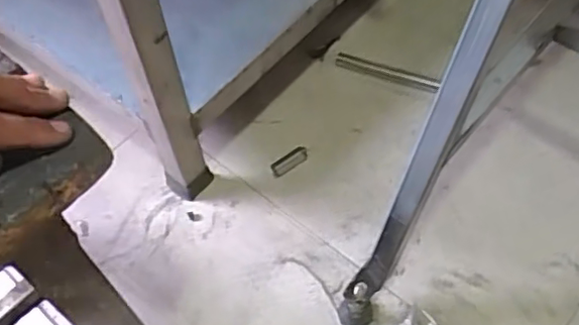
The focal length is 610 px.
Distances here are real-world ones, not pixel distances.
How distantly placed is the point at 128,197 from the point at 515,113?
0.54m

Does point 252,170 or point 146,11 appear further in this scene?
point 252,170

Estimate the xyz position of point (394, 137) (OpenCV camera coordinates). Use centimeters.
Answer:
(14.1, -3.3, 82.0)

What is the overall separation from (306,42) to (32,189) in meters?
0.59

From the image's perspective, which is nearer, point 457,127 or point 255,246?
point 457,127

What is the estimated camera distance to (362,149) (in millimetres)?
822

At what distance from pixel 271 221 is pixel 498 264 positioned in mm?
282

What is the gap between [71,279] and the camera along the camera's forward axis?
0.43 m

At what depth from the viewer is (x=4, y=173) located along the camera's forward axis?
36.4cm

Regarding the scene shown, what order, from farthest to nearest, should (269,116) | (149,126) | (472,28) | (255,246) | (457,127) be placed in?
(269,116) → (255,246) → (149,126) → (457,127) → (472,28)

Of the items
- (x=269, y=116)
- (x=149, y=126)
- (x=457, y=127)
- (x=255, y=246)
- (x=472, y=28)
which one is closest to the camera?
(x=472, y=28)

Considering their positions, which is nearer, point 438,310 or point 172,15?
point 438,310

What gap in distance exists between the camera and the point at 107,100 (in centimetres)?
74.3

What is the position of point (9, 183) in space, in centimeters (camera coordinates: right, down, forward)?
(-16.6, 1.2, 36.3)

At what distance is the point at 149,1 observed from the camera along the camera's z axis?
0.54 m

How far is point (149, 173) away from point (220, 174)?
3.88 inches

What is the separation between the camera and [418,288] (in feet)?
2.37

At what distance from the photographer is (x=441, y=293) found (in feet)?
2.35

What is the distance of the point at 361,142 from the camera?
2.723 feet

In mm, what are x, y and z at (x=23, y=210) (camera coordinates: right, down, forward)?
(-156, 28, 359)

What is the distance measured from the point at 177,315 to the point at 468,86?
1.420ft

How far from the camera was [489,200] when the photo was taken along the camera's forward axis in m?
0.78

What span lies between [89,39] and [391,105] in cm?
42.1
